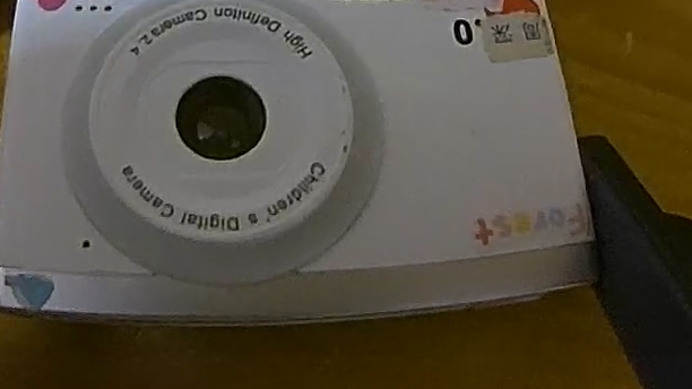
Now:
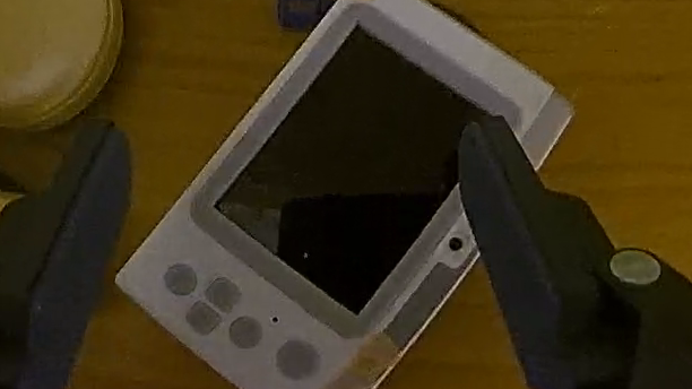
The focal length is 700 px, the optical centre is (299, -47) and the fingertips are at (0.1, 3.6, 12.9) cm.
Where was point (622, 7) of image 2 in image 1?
[624, 88]
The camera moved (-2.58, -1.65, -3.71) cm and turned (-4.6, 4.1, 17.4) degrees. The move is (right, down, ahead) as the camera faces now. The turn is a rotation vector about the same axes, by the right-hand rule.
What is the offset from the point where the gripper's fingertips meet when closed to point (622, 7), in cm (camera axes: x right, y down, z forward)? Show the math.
In image 1: (624, 88)
Lens distortion: noticeable, but triangulation still works here
Corrected for the turn = (624, 88) rotated by (4.6, -4.1, -17.4) degrees = (580, -64)
Disparity in y = -64 − 7 = -71 px
Pixels from centre = -64 − (-47) = -17 px
Depth = (focal length × move down − pixels from centre × move ahead) ÷ disparity = (700 × (-1.65) − (-17) × (-3.71)) ÷ (-71) = (-1155 − 63.07) ÷ (-71) = -1218.07 ÷ (-71) = 17.2 cm
Right of the camera ≈ 8.6 cm
Down from the camera ≈ 1.4 cm
Offset = (right, down, depth) − fingertips = (8.6, 1.4, 17.2) − (0.1, 3.6, 12.9) = (8.5, -2.2, 4.3) cm
Between the fingers? no
